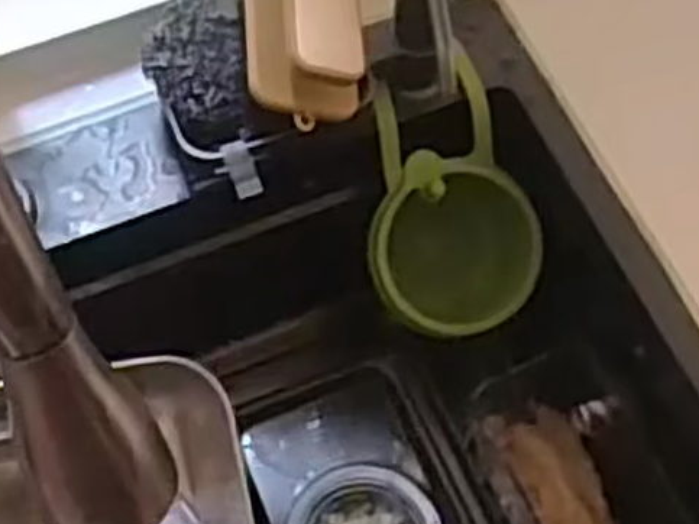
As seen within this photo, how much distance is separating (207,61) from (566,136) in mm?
213

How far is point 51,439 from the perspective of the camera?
0.374 m

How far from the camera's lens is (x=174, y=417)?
52.1 centimetres

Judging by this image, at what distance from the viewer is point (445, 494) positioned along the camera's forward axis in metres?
0.808

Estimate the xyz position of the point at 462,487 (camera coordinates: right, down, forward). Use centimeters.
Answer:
(7.7, 15.5, 80.0)

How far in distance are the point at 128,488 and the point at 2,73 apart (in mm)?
337

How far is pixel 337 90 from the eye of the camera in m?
0.603

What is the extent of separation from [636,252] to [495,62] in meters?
0.148

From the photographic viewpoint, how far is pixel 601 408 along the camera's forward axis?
706mm

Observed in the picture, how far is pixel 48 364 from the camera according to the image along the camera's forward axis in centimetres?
35.5

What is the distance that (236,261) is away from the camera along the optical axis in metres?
0.877

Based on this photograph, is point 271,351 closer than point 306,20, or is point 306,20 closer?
point 306,20

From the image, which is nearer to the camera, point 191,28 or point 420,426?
point 191,28

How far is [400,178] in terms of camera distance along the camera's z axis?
694 mm

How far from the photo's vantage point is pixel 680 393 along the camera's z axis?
0.627 meters

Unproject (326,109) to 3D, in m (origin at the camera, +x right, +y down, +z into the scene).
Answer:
(-0.012, -0.081, 0.606)

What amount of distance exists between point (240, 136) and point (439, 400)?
0.908 feet

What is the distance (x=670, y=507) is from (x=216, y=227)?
31.2 centimetres

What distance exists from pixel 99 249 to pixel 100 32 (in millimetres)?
129

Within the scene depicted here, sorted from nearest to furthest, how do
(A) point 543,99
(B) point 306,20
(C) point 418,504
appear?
1. (B) point 306,20
2. (A) point 543,99
3. (C) point 418,504

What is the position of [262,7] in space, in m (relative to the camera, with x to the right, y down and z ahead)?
(-0.046, -0.135, 0.605)

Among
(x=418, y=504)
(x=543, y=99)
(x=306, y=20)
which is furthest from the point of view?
(x=418, y=504)

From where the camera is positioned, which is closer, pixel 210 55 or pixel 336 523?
pixel 210 55
